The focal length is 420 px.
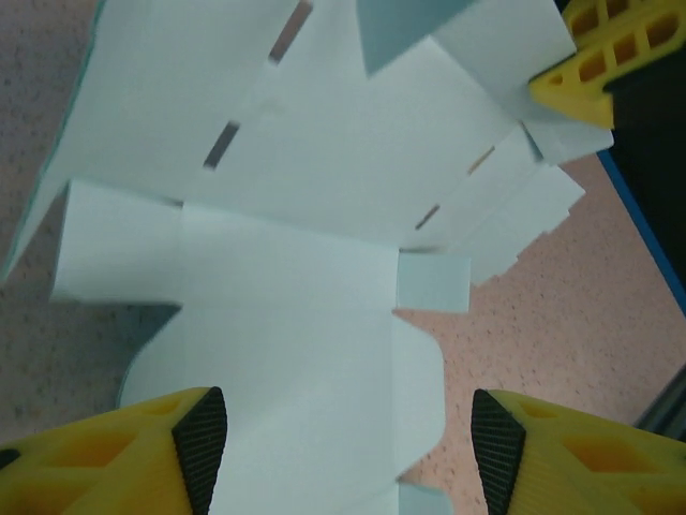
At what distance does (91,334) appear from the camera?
0.21 meters

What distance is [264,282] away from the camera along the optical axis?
0.20m

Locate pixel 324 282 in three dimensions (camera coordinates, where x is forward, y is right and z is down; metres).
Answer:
(0.223, -0.010, 0.014)

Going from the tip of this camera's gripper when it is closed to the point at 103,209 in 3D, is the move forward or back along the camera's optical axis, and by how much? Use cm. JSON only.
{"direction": "forward", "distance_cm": 4.8}

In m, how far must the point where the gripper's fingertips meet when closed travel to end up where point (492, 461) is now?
0.03

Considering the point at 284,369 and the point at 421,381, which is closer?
the point at 284,369

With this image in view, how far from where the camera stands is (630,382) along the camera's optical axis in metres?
0.44

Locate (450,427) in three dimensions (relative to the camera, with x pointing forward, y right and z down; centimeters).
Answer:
(29.7, 7.7, 12.2)

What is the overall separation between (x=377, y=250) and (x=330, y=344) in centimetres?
6.2

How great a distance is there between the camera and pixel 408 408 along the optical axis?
26.7 centimetres

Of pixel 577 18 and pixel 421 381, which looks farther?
pixel 421 381

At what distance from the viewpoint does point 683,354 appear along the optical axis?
0.52 m

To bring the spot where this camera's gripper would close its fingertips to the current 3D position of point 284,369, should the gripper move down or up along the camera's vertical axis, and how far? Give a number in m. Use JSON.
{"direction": "down", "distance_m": 0.023}

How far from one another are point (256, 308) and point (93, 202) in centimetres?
8.5

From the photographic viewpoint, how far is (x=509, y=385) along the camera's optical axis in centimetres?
34.2

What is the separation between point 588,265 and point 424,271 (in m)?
0.32

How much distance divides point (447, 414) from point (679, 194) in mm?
547

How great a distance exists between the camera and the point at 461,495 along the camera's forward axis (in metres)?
0.28

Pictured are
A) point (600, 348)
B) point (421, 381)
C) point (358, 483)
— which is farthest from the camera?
point (600, 348)

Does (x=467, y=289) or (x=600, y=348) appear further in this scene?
(x=600, y=348)

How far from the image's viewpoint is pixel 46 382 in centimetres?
19.0

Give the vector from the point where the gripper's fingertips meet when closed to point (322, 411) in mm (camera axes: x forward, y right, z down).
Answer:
(134, -13, 50)

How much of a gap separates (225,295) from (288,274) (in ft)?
0.11

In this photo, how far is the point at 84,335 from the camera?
0.20 m

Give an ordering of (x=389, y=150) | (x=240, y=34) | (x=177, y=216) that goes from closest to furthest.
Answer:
(x=240, y=34), (x=177, y=216), (x=389, y=150)

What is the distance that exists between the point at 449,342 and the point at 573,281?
210 millimetres

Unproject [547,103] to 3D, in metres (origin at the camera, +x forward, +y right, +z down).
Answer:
(0.183, 0.090, -0.068)
